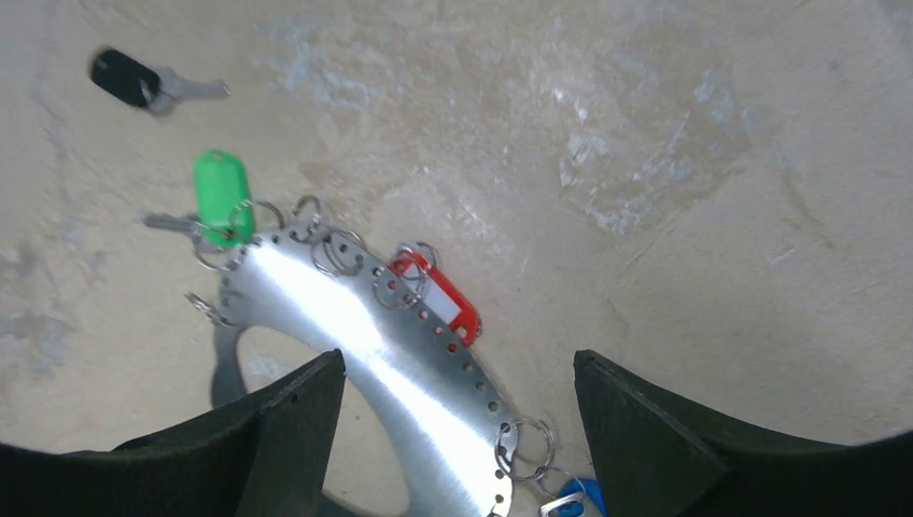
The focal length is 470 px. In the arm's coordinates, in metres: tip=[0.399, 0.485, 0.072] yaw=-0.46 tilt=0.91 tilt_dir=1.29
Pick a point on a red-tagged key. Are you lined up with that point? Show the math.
Red-tagged key: pixel (441, 302)
Going straight down, the gripper lands at: (487, 335)
Offset right in the image ≈ -0.020 m
Offset up in the image ≈ 0.013 m
Image right, in the arm's axes = (cos(yaw), sin(yaw)) = (cos(-0.46), sin(-0.46)) = (0.896, -0.444)
Image up, in the arm's axes = (-sin(yaw), cos(yaw)) = (0.444, 0.896)
Move = offset right · image right + offset up · image up = -0.020 · (0.896, -0.444) + 0.013 · (0.444, 0.896) = (-0.012, 0.021) m
Goal = tip + move = (0.399, 0.485) + (-0.012, 0.021) = (0.387, 0.506) m
Distance to move = √((-0.012)² + 0.021²) = 0.024 m
Lined up (within 0.02 m)? 0.024 ≥ 0.02, so no
